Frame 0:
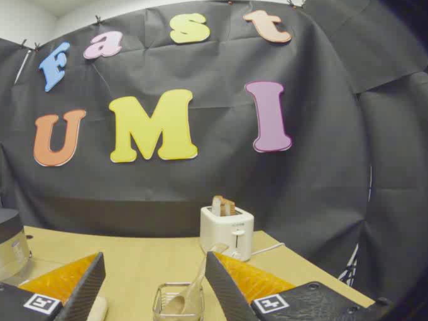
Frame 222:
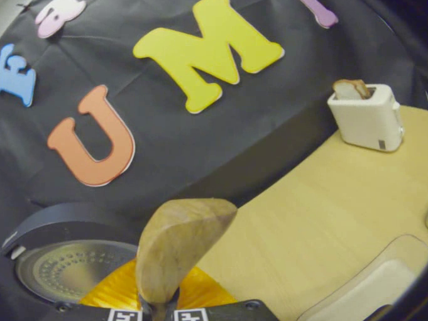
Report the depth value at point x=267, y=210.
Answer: Approximately 571 mm.
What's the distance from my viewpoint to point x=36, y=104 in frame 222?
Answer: Approximately 549 mm.
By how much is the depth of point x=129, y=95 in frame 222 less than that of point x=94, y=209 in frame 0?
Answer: 153 mm.
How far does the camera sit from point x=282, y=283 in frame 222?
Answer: Approximately 328 mm.
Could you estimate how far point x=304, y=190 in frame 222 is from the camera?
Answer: Approximately 550 mm.
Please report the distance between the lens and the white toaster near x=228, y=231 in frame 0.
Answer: Approximately 498 mm.
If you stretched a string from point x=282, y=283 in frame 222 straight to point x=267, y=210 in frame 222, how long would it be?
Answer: Approximately 265 mm.
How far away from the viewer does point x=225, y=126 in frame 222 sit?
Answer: Approximately 597 mm.
